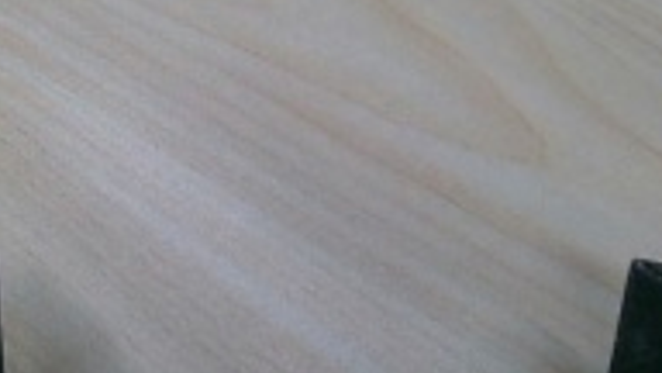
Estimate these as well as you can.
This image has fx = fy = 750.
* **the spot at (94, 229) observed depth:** 11.1 cm
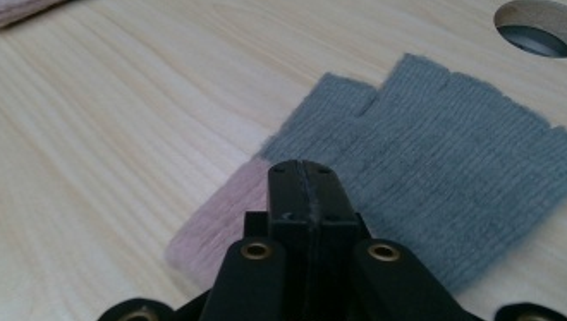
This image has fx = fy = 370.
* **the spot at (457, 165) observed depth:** 15.3 cm
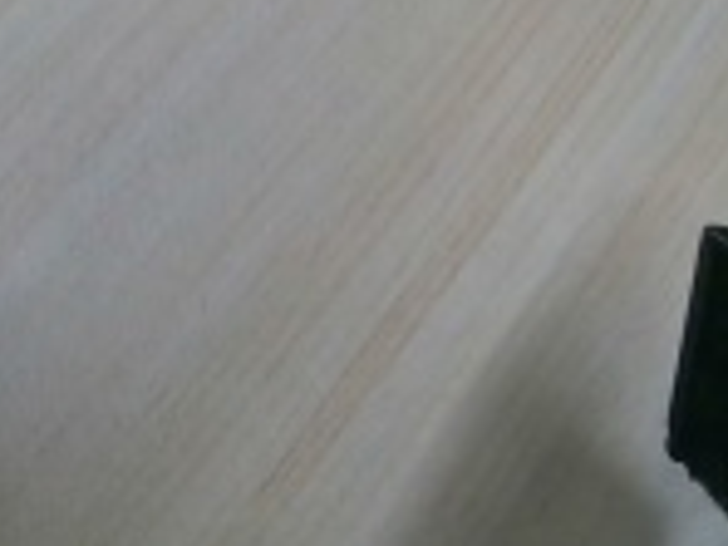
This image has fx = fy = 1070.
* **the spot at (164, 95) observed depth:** 12.2 cm
